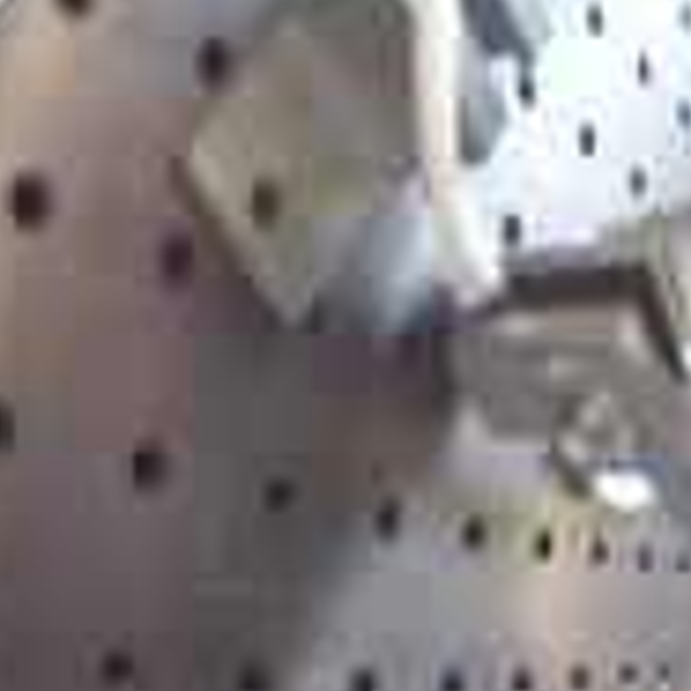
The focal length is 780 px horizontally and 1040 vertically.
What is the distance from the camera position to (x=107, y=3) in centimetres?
10.9

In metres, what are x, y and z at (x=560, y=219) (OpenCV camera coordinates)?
(0.050, -0.022, 0.176)

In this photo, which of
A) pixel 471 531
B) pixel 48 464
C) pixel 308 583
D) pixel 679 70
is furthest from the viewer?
pixel 679 70

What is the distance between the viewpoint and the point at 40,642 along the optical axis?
0.342ft

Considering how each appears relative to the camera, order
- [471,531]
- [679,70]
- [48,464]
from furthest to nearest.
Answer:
[679,70]
[471,531]
[48,464]

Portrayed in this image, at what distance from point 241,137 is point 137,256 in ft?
0.071

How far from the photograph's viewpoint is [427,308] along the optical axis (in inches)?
5.91

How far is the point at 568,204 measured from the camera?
17.9 centimetres

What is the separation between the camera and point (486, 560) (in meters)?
0.163

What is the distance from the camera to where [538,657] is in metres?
0.176

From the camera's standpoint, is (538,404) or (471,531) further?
(471,531)

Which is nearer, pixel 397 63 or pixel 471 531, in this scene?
pixel 397 63

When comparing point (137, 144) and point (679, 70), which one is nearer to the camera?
point (137, 144)

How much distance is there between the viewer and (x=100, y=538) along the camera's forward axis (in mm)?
110

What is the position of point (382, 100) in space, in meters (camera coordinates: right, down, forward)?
(0.006, -0.030, 0.125)

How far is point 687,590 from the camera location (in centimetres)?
22.4

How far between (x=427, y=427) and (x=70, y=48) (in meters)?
0.084

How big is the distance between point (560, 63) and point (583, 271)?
68 mm

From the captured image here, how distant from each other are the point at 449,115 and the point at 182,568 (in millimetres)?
66

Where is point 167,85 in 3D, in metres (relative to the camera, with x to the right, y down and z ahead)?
(-0.027, -0.030, 0.115)

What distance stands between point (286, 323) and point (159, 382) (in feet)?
0.074

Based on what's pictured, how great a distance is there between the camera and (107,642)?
0.111 m

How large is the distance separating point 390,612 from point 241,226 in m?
0.063
